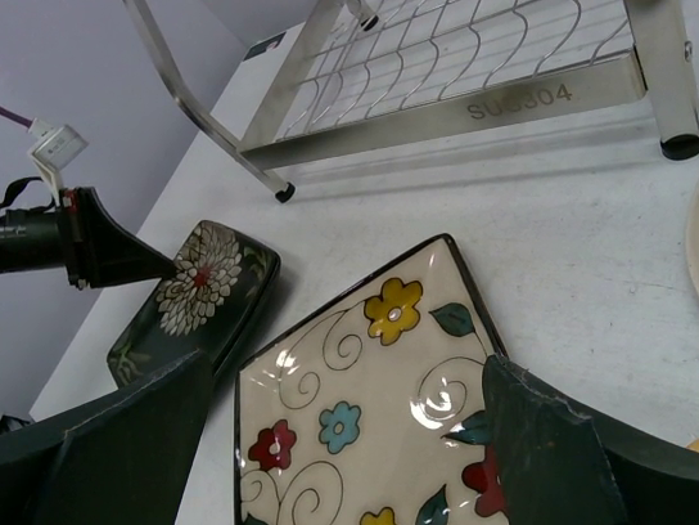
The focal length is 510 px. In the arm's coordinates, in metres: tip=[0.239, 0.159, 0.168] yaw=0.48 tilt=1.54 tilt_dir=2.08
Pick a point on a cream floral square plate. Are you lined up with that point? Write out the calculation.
Cream floral square plate: at (371, 501)
Going straight down, the gripper lands at: (533, 489)
Offset right in the image ≈ -0.096 m
Offset up in the image ≈ 0.011 m (measured in the arm's xy plane; from this camera angle, the point appears below the landing spot)
Image right, in the arm's axes = (cos(yaw), sin(yaw)) = (cos(0.48), sin(0.48)) = (0.887, 0.462)
Image up, in the arm's axes = (-sin(yaw), cos(yaw)) = (-0.462, 0.887)
Move = offset right × image right + offset up × image up = -0.096 × (0.887, 0.462) + 0.011 × (-0.462, 0.887) = (-0.090, -0.035) m
New position = tip + move = (0.239, 0.159) + (-0.090, -0.035) = (0.149, 0.124) m
Length of the move = √((-0.090)² + (-0.035)²) = 0.097 m
Lined up (within 0.02 m)? 0.097 ≥ 0.02, so no
